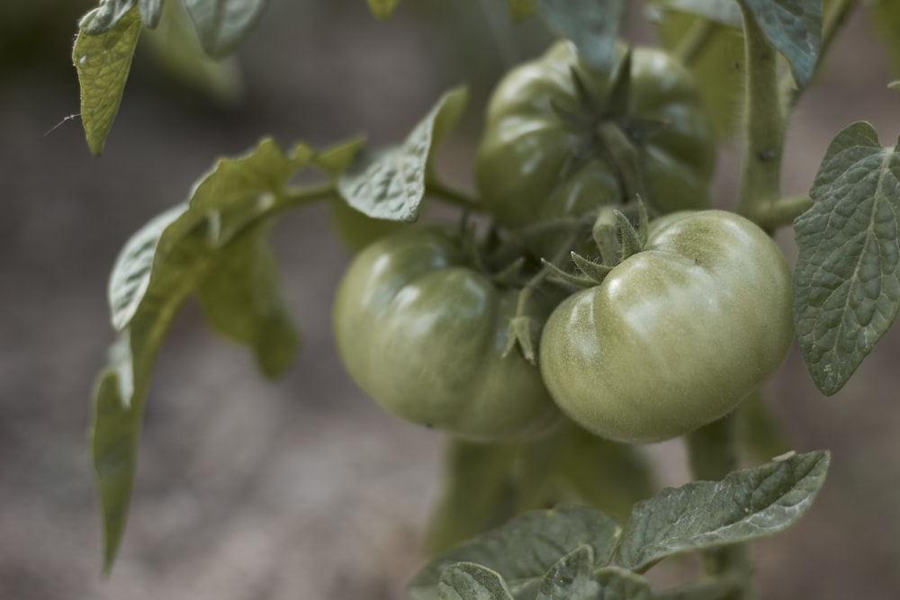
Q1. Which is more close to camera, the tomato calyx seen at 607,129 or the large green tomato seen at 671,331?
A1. the large green tomato

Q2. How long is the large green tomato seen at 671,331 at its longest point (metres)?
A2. 0.067 metres

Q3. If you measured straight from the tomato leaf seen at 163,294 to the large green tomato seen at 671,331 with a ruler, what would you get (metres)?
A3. 0.175 metres

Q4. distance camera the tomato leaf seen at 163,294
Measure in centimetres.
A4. 46.4 centimetres

